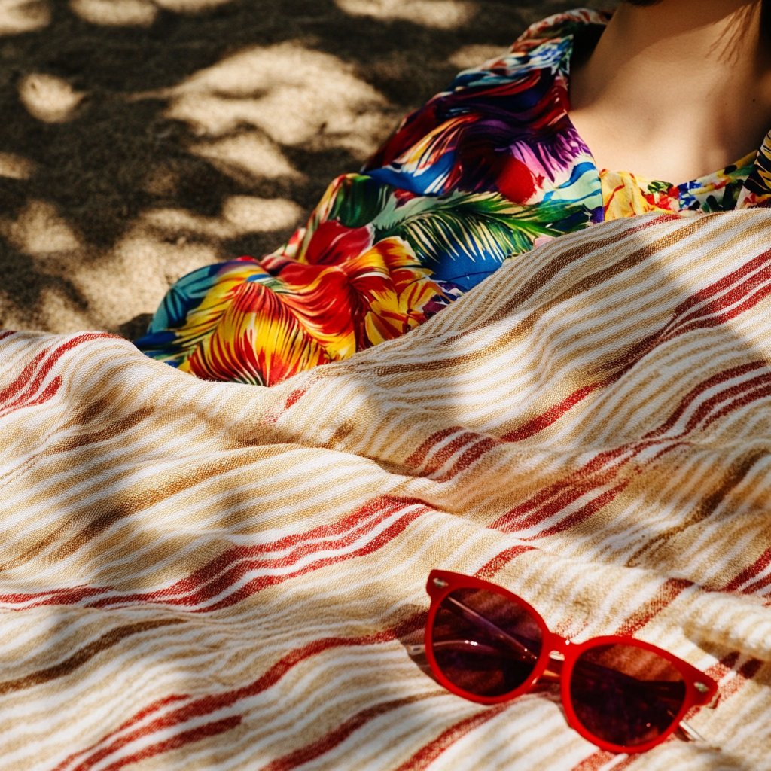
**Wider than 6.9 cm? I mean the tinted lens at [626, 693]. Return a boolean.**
false

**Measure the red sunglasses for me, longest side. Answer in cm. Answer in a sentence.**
From one end to the other, the red sunglasses are roughly 14 cm.

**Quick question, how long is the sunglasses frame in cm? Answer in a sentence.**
The longest visible dimension of the sunglasses frame is 14 cm.

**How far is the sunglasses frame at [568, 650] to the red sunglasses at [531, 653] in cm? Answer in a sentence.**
The direct distance between the sunglasses frame at [568, 650] and the red sunglasses at [531, 653] works out to 2 cm.

